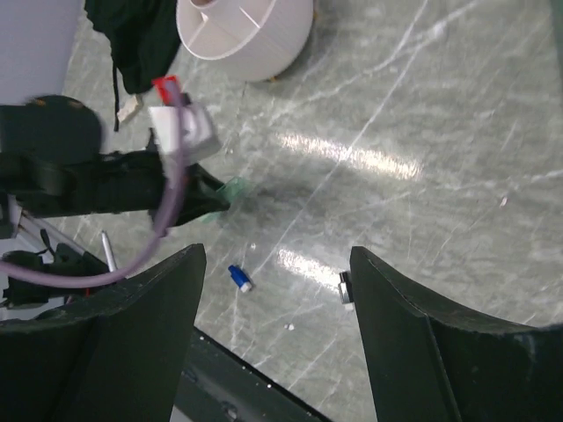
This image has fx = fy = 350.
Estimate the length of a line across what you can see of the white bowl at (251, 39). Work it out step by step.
Physical span ≈ 14.5 cm
Edges: (182, 40), (305, 40)
Apparent span = 305 − 182 = 123 px
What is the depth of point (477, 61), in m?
0.329
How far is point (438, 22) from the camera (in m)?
0.350
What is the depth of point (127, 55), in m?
0.579
